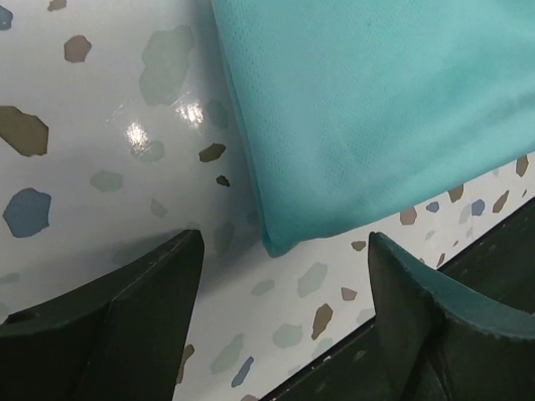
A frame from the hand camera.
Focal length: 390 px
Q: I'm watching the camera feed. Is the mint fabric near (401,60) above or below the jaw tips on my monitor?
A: above
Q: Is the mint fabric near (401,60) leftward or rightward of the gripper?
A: right
